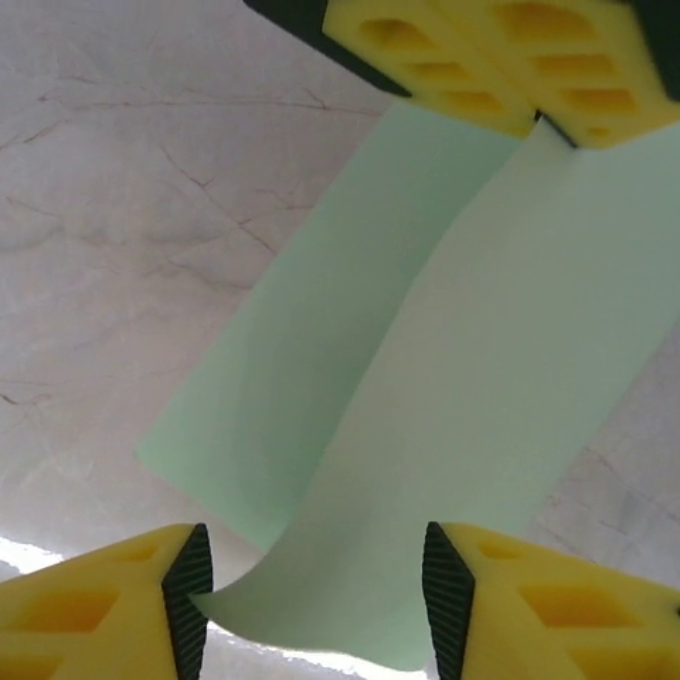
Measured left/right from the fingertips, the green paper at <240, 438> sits 0.8in left.
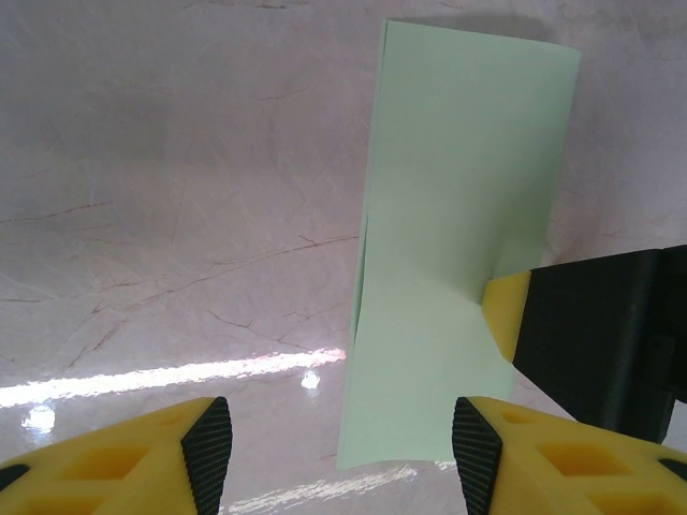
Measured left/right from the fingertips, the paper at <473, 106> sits 2.3in right.
